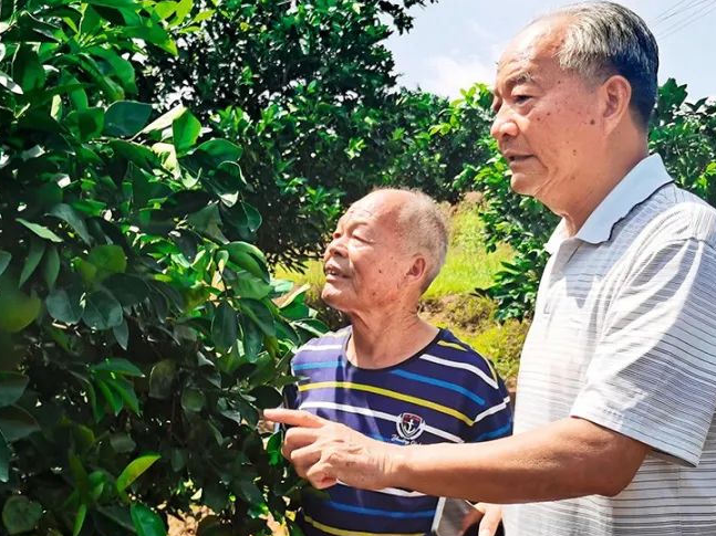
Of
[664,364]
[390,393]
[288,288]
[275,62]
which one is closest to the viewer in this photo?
[664,364]

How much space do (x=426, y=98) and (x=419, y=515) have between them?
811 cm

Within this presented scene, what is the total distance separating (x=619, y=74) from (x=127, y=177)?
0.80m

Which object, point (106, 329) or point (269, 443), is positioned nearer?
point (106, 329)

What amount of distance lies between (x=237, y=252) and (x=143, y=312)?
204 mm

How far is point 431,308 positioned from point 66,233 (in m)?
8.94

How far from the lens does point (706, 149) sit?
651 centimetres

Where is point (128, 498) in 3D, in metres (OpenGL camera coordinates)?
(-0.34, -0.35, -1.35)

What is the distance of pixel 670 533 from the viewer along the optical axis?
1.44 metres

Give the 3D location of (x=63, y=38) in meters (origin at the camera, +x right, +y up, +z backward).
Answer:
(-0.44, 0.35, -1.38)

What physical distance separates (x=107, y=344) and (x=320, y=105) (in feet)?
19.9

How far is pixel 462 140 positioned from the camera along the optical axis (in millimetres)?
15706

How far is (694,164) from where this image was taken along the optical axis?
6.48 m

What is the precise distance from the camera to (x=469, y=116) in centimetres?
1053

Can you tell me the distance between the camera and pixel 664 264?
4.62ft

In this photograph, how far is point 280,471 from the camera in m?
1.76

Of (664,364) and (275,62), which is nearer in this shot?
(664,364)

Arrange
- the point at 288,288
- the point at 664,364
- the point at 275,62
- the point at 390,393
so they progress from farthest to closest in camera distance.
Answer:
the point at 275,62
the point at 390,393
the point at 288,288
the point at 664,364

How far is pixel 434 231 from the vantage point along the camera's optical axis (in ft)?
7.00

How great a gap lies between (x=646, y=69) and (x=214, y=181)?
2.38 ft

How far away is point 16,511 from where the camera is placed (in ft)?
4.21

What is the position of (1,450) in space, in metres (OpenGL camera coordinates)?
(-0.41, -0.21, -1.03)
